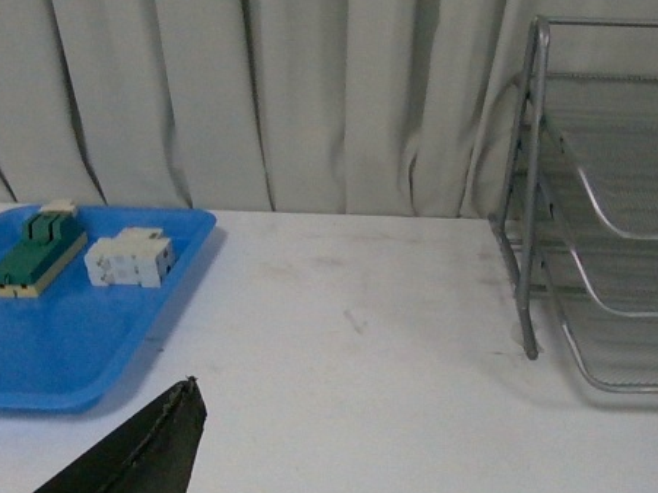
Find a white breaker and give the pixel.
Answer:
[130,257]

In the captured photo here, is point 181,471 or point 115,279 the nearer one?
point 181,471

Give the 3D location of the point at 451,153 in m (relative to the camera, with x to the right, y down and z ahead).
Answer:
(0.144, -0.108, 0.678)

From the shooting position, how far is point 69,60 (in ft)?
2.215

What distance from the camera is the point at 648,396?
1.481ft

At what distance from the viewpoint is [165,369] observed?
1.655 feet

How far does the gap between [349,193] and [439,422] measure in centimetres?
35.5

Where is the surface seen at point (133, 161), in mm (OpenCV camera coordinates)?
(-239, -105, 741)

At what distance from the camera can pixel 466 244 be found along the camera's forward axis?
2.233 feet

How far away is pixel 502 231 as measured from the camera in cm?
67.4

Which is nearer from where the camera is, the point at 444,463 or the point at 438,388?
the point at 444,463

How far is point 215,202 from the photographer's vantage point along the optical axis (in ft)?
2.490

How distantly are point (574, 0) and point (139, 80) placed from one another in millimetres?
476

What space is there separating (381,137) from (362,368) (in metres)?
0.293

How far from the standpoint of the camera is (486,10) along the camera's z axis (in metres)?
0.590

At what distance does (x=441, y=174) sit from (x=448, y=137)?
48mm

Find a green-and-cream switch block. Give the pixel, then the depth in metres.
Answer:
[37,255], 0.635 metres

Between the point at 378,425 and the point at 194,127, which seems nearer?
the point at 378,425

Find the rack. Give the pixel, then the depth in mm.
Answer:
[536,197], 501 mm

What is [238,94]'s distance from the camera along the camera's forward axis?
671 millimetres
